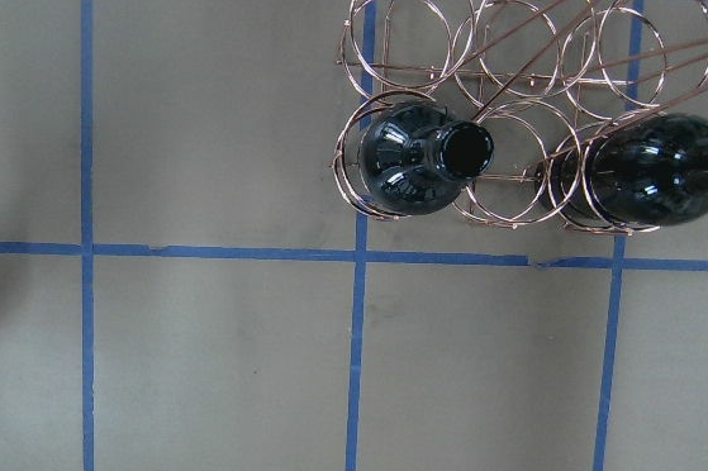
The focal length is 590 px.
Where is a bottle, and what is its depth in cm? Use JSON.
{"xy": [442, 157], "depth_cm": 27.3}
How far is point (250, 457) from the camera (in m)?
0.55
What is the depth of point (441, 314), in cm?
53.6
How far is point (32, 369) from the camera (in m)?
0.53
